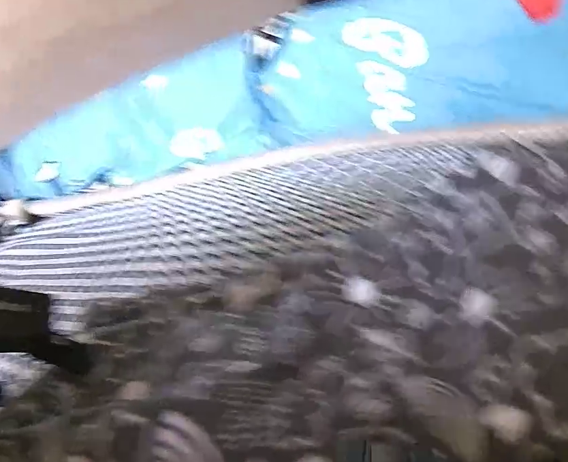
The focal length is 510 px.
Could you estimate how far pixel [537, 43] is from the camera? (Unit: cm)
I'd estimate 44.0 centimeters.

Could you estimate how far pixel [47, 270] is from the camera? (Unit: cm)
I'd estimate 63.7 centimeters.

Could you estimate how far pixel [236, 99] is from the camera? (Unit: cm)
I'd estimate 64.2 centimeters.

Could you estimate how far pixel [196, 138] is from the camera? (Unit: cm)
I'd estimate 69.3 centimeters.

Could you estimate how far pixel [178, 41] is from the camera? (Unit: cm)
I'd estimate 171.9 centimeters.

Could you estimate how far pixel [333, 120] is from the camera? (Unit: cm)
I'd estimate 57.8 centimeters.

